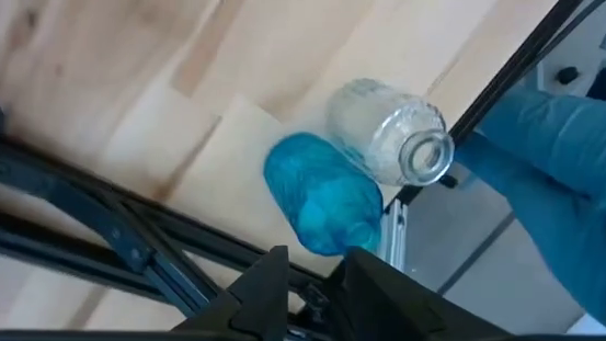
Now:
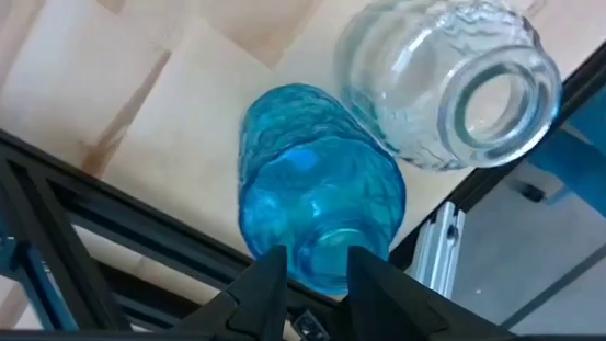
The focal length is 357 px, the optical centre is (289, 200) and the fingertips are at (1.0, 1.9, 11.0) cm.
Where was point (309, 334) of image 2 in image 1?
[312, 300]
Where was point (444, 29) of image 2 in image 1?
[398, 116]
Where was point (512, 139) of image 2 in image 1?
[434, 171]
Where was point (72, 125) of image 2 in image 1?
[152, 170]
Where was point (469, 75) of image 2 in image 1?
[413, 142]
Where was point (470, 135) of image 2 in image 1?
[416, 170]
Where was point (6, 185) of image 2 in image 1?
[127, 217]
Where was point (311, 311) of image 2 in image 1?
[313, 284]
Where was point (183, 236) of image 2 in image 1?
[222, 239]
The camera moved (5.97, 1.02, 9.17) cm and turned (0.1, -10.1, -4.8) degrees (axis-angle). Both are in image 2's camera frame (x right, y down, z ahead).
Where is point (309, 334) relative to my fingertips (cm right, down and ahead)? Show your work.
In image 1: (312, 300)
Lens distortion: small
With the camera's turn undone = (312, 300) rotated by (-0.1, 10.1, 4.8) degrees = (368, 308)
Parallax in x = 368 - 309 = 59 px
Pixels from centre = 368 - 289 = 79 px
Depth = (focal length * move right - pixels from centre * move ahead) / parallax = (357 * 5.97 - 79 * 9.17) / 59 = (2131.29 - 724.43) / 59 = 1406.86 / 59 = 23.8 cm
Right of the camera = (x - centre x) * depth / focal length = (309 - 289) * 23.8 / 357 = 1.3 cm
Down from the camera = (y - centre y) * depth / focal length = (334 - 200) * 23.8 / 357 = 8.9 cm
From the fingertips = (right, down, depth) - fingertips = (1.3, 8.9, 23.8) - (1.0, 1.9, 11.0) = (0.3, 7.0, 12.8) cm
Would the fingertips close on that exact spot? no
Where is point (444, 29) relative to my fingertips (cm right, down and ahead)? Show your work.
In image 1: (398, 116)
Lens distortion: small
With the camera's turn undone = (398, 116) rotated by (-0.1, 10.1, 4.8) degrees = (479, 123)
Parallax in y = 123 - 29 = 94 px
Pixels from centre = 123 - 200 = -77 px
Depth = (focal length * move down - pixels from centre * move ahead) / parallax = (357 * 1.02 - (-77) * 9.17) / 94 = (364.14 - (-706.09)) / 94 = 1070.23 / 94 = 11.4 cm
Right of the camera = (x - centre x) * depth / focal length = (444 - 289) * 11.4 / 357 = 4.9 cm
Down from the camera = (y - centre y) * depth / focal length = (29 - 200) * 11.4 / 357 = -5.5 cm
From the fingertips = (right, down, depth) - fingertips = (4.9, -5.5, 11.4) - (1.0, 1.9, 11.0) = (3.9, -7.4, 0.4) cm
Would the fingertips close on that exact spot? no
